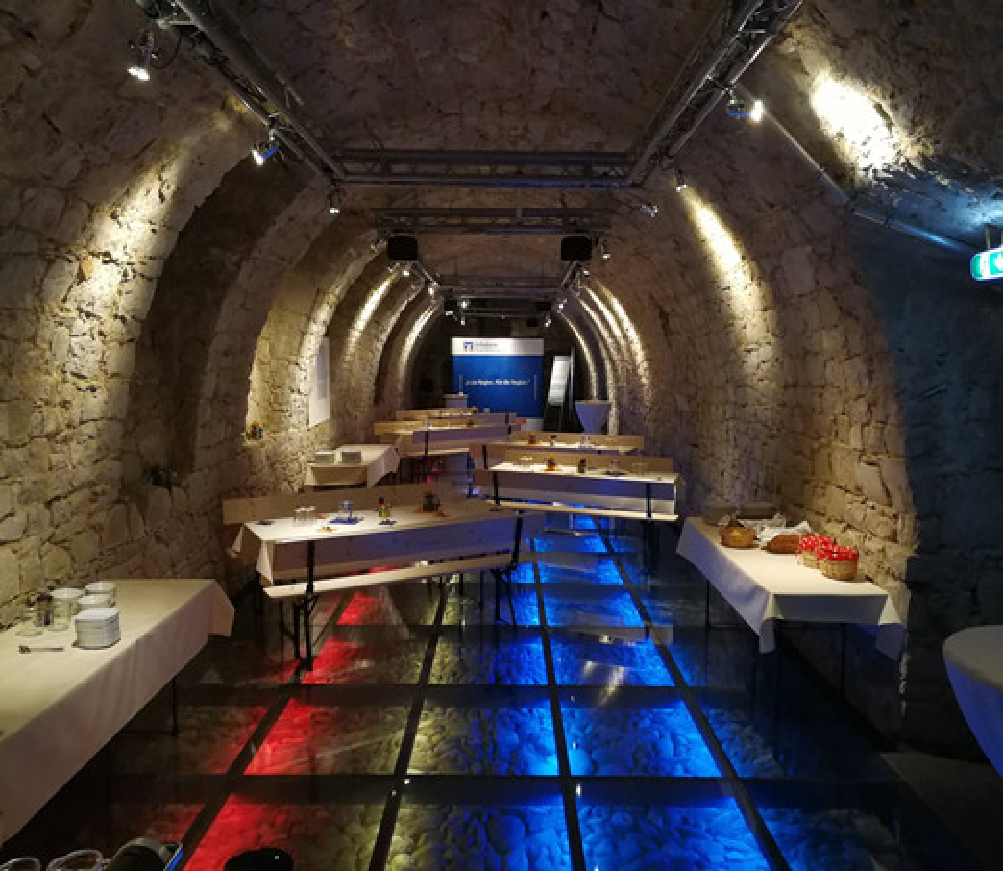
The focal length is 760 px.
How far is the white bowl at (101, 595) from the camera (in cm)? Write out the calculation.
Edge pixels: (83, 593), (116, 593)
Real span ~ 17.3 cm
Span in the image = 116 - 83 = 33 px
Distance = focal length * real span / span in the image = 760 * 17.3 / 33 = 398.4 cm
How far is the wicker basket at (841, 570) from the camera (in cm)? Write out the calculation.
Edge pixels: (819, 569), (858, 570)
Real span ~ 23.6 cm
Span in the image = sqrt((858 - 819)**2 + (570 - 569)**2) = 39 px
Distance = focal length * real span / span in the image = 760 * 23.6 / 39 = 459.9 cm
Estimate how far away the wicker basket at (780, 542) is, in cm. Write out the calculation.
Edge pixels: (765, 543), (799, 544)
Real span ~ 23.1 cm
Span in the image = sqrt((799 - 765)**2 + (544 - 543)**2) = 34 px
Distance = focal length * real span / span in the image = 760 * 23.1 / 34 = 516.4 cm
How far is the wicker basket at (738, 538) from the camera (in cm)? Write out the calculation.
Edge pixels: (720, 536), (756, 538)
Real span ~ 26.1 cm
Span in the image = sqrt((756 - 720)**2 + (538 - 536)**2) = 36 px
Distance = focal length * real span / span in the image = 760 * 26.1 / 36 = 551.0 cm
